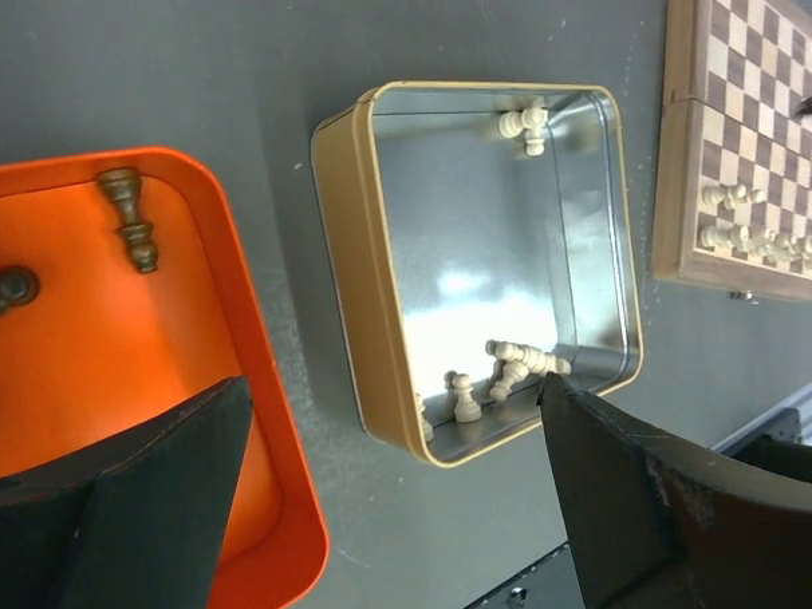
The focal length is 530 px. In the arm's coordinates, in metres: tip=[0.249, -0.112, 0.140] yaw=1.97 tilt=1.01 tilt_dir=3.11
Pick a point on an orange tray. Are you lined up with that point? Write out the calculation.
Orange tray: pixel (113, 344)
Spot straight below the gripper: (255, 364)
Offset right in the image: about -0.063 m
Offset up in the image: about 0.011 m
Image right, in the arm's axes = (cos(yaw), sin(yaw)) = (cos(1.97), sin(1.97)) = (-0.389, 0.921)
Image up, in the arm's axes = (-sin(yaw), cos(yaw)) = (-0.921, -0.389)
Move = offset right * image right + offset up * image up = -0.063 * (-0.389, 0.921) + 0.011 * (-0.921, -0.389) = (0.014, -0.062) m
Target = tip + move = (0.249, -0.112) + (0.014, -0.062) = (0.263, -0.174) m
Length of the move = sqrt(0.014^2 + (-0.062)^2) = 0.064 m
Lined up (within 0.02 m)? 0.064 >= 0.02, so no
